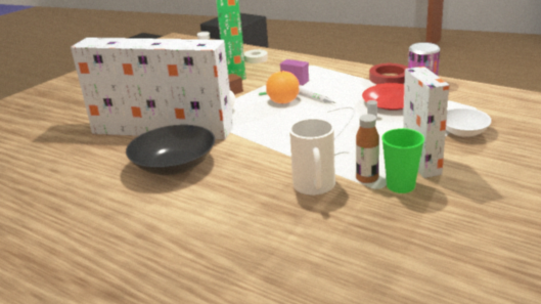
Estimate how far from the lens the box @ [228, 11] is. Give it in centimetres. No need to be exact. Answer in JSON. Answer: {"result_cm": 136}
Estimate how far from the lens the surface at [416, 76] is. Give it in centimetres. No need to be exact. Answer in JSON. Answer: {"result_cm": 93}
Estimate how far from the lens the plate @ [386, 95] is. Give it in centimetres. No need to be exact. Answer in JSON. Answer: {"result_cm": 129}
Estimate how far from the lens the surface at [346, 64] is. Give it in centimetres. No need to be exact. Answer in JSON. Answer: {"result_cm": 150}
